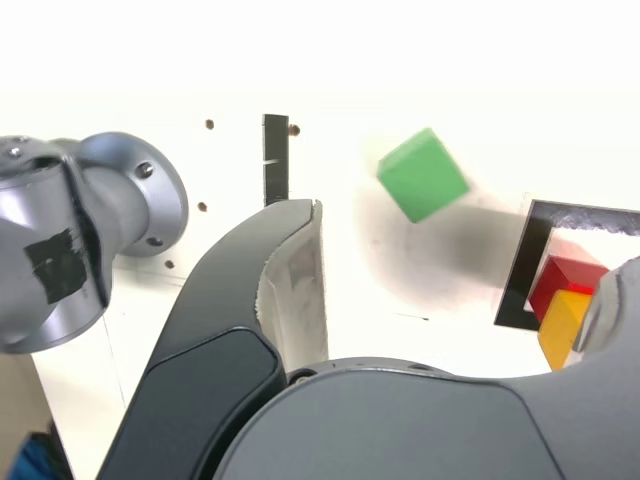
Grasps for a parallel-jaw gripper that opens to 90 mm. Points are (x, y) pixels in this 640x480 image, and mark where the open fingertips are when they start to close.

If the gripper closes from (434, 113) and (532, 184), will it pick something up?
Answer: No

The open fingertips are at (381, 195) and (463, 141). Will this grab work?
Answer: Yes

